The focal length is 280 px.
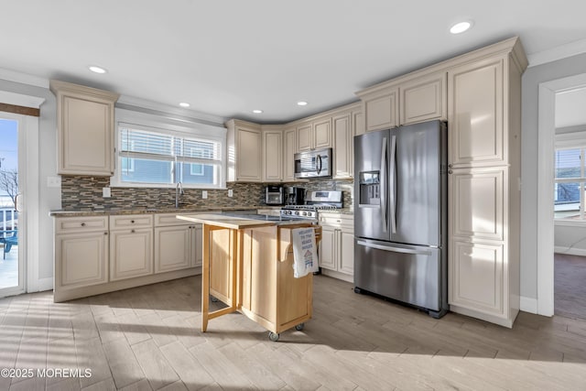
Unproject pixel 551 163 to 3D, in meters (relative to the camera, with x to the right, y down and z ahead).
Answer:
(2.39, -0.30, 2.60)

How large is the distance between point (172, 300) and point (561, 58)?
4.40m

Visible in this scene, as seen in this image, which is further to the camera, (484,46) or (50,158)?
(50,158)

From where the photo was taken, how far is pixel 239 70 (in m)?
3.00

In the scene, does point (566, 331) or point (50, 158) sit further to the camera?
point (50, 158)

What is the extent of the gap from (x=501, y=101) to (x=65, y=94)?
4.35 meters

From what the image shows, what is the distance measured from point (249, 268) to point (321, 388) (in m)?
1.07

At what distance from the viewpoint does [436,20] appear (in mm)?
2123

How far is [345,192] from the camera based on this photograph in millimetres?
4340

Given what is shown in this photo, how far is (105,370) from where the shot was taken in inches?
70.3

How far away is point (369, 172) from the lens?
3.08 meters

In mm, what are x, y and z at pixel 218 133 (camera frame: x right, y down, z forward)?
(-1234, -1029, 4652)

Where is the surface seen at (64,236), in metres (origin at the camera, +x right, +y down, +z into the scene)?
(-2.40, 0.43, 2.95)

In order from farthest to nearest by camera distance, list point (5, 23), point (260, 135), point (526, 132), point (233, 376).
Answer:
1. point (260, 135)
2. point (526, 132)
3. point (5, 23)
4. point (233, 376)

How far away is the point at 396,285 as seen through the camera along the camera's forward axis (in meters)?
2.82

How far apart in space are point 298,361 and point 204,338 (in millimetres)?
787

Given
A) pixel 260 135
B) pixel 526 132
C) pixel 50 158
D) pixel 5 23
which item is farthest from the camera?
pixel 260 135

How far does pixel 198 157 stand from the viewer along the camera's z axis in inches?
178

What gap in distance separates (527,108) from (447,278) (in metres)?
1.79

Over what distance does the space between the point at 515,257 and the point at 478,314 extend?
2.07ft

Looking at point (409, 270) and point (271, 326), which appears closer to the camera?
point (271, 326)

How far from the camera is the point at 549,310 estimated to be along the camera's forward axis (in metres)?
2.59

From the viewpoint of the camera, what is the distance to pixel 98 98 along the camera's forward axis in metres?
3.33
